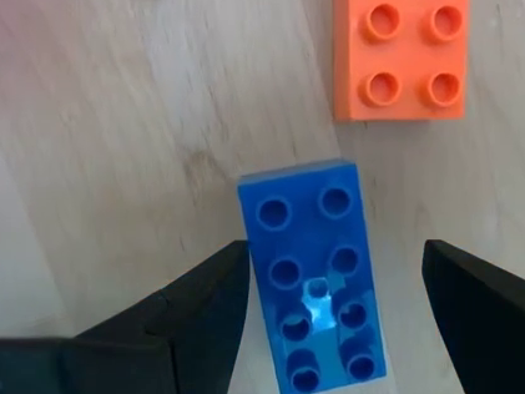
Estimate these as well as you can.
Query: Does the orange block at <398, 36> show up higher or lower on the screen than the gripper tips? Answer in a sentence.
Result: The orange block at <398, 36> is higher in the frame.
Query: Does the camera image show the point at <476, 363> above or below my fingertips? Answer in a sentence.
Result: The point at <476, 363> appears below the fingertips in the camera image.
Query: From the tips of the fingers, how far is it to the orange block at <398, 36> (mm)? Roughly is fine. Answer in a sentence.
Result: I estimate 58 mm.
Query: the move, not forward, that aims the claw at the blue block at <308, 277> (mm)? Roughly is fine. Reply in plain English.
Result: 8 mm to the left and 3 mm down, then it's aligned.
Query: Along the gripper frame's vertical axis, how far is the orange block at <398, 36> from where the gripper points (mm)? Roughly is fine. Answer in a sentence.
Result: The TCP, moving up or down in gripper coordinates to center on the orange block at <398, 36>, needs to go 55 mm up.
